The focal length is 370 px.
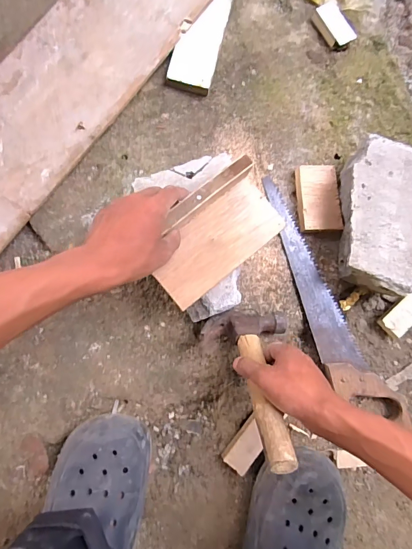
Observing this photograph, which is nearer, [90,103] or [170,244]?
[170,244]

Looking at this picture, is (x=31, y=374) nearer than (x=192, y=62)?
Yes

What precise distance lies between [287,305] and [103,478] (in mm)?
330

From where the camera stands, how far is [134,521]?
43.8 cm

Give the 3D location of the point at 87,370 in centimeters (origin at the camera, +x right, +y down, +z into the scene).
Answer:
(-16.3, 13.2, 51.0)

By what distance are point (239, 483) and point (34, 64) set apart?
670 mm

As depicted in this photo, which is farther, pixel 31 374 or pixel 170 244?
pixel 31 374

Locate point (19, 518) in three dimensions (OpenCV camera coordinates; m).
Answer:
(-0.242, 0.316, 0.479)

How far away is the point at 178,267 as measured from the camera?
448 millimetres

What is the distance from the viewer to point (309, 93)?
593 millimetres

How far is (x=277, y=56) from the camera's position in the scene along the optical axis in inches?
23.53

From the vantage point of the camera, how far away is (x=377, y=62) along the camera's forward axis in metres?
0.61

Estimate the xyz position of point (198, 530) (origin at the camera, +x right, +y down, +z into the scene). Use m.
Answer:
(-0.010, 0.341, 0.491)

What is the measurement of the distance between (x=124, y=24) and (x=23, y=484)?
26.33 inches

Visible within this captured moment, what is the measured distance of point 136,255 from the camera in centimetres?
35.2

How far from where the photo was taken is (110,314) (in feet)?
1.72

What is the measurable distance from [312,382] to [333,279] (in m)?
0.22

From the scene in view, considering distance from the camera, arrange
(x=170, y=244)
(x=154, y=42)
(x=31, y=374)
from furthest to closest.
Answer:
(x=154, y=42)
(x=31, y=374)
(x=170, y=244)

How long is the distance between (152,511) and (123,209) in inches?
15.76

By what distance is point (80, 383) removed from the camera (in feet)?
1.66

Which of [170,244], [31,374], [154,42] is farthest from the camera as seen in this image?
[154,42]

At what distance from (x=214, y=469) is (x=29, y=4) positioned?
0.77 m

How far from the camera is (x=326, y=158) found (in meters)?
0.58
